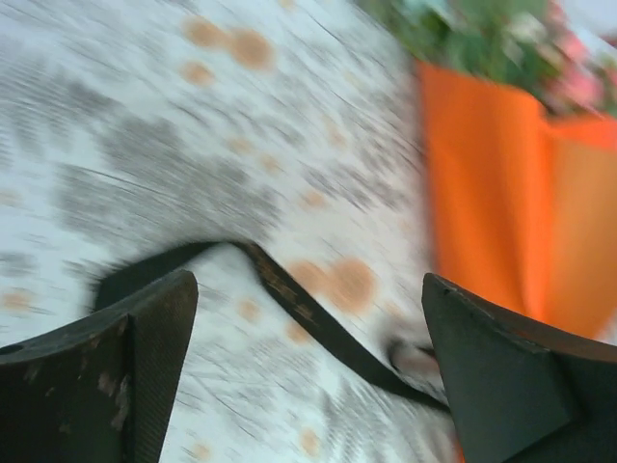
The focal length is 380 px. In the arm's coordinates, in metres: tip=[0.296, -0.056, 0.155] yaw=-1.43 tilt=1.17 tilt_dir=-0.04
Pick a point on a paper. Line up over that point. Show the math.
Paper: pixel (482, 193)
Where the gripper would land: (232, 305)
Offset right in the picture ~ 0.179 m
Offset up in the picture ~ 0.089 m
Picture right, in the arm's axes = (cos(yaw), sin(yaw)) = (cos(-1.43), sin(-1.43)) = (0.140, -0.990)
Picture up, in the arm's axes = (-sin(yaw), cos(yaw)) = (0.990, 0.140)
Move = offset right * picture right + offset up * picture up = 0.179 * (0.140, -0.990) + 0.089 * (0.990, 0.140) = (0.113, -0.165) m
Target = tip + move = (0.296, -0.056) + (0.113, -0.165) = (0.409, -0.221) m
Distance to move = sqrt(0.113**2 + (-0.165)**2) = 0.200 m
Already lined up (within 0.02 m)? 0.200 >= 0.02, so no
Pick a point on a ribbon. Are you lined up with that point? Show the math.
Ribbon: pixel (318, 328)
Where the gripper would land: (232, 305)
Offset right in the picture ~ 0.068 m
Offset up in the picture ~ -0.016 m
Picture right, in the arm's axes = (cos(yaw), sin(yaw)) = (cos(-1.43), sin(-1.43)) = (0.140, -0.990)
Picture up, in the arm's axes = (-sin(yaw), cos(yaw)) = (0.990, 0.140)
Move = offset right * picture right + offset up * picture up = 0.068 * (0.140, -0.990) + (-0.016) * (0.990, 0.140) = (-0.006, -0.070) m
Target = tip + move = (0.296, -0.056) + (-0.006, -0.070) = (0.290, -0.126) m
Distance to move = sqrt((-0.006)**2 + (-0.070)**2) = 0.070 m
Lined up (within 0.02 m)? 0.070 >= 0.02, so no
